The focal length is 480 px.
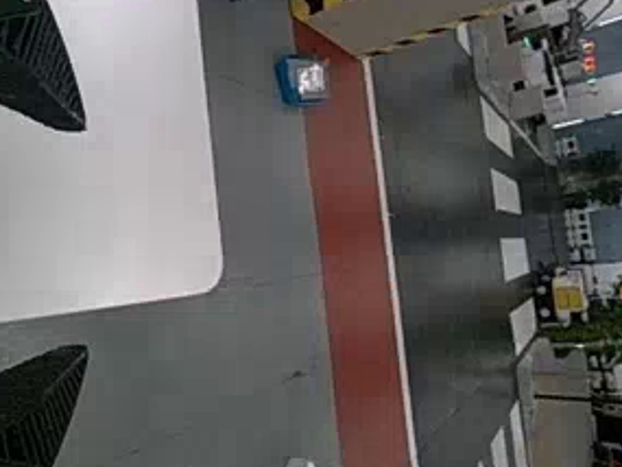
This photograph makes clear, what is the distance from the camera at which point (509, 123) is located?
8.015 m

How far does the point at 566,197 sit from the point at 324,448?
490.42 inches

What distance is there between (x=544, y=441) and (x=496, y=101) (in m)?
4.623

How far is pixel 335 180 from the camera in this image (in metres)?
2.565

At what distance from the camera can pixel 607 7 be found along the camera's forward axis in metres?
10.567

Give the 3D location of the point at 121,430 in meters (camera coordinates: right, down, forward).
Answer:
(-0.533, 0.554, 1.275)

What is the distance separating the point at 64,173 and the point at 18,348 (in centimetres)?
90.2

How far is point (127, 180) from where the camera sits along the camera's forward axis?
0.433 meters

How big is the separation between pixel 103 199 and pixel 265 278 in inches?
59.86

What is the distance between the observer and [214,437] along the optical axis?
157.1 centimetres

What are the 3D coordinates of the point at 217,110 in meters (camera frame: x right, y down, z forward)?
(-0.363, -0.471, 1.788)

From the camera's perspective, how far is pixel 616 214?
479.78 inches

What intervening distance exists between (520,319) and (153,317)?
614.9 cm

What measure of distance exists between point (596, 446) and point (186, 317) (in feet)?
36.025

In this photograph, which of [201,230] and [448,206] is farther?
[448,206]

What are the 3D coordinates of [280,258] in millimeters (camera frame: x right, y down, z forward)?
(-137, 107, 2024)

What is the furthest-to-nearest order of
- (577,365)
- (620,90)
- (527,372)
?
(620,90) > (577,365) > (527,372)

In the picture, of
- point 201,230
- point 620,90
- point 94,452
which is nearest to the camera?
point 201,230

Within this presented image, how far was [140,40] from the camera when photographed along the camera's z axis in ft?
1.540

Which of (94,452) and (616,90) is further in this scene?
(616,90)

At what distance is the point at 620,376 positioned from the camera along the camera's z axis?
8.201 meters

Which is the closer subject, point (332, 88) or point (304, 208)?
point (304, 208)

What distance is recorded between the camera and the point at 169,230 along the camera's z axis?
1.540 feet
